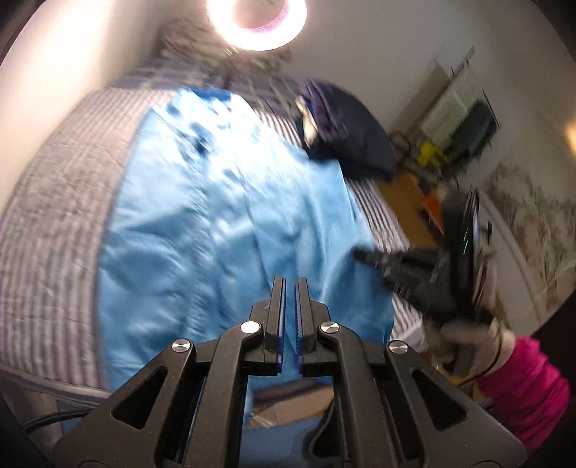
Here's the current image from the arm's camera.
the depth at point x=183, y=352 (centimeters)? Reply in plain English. The z-distance from the camera to point x=183, y=352 is 6.1 cm.
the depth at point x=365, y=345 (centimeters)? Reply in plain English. The z-distance from the camera to point x=365, y=345 is 7.2 cm.
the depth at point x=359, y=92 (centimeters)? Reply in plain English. The z-distance from the camera to point x=359, y=92 is 157.9 cm.
